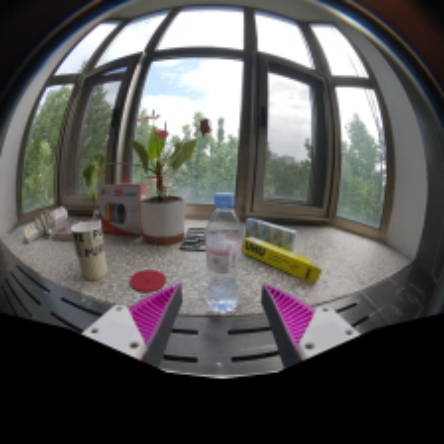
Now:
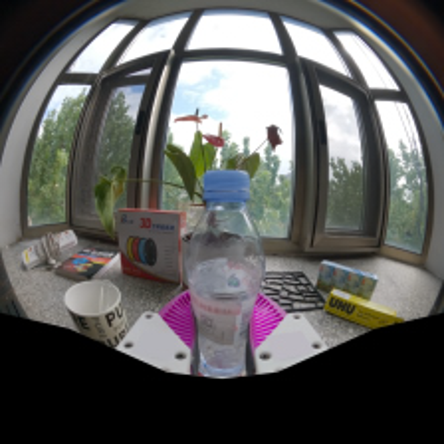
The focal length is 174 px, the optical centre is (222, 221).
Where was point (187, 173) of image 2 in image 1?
[143, 156]
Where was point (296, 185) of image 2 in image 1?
[239, 162]
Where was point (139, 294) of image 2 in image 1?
[113, 243]
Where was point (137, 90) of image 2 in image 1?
[114, 86]
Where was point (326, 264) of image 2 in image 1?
[250, 220]
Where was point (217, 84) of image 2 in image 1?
[178, 80]
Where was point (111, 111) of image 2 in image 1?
[92, 106]
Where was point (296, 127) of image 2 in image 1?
[242, 114]
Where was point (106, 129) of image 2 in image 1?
[87, 122]
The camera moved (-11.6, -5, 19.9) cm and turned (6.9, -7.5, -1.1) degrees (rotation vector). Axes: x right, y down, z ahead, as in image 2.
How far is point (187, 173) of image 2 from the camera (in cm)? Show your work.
Same point in image 1: (143, 156)
Lens distortion: too large to triangulate
Depth by eye ≈ 38.7 cm
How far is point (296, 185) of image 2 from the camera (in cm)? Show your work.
Same point in image 1: (239, 162)
Lens distortion: too large to triangulate
Depth by eye ≈ 73.5 cm
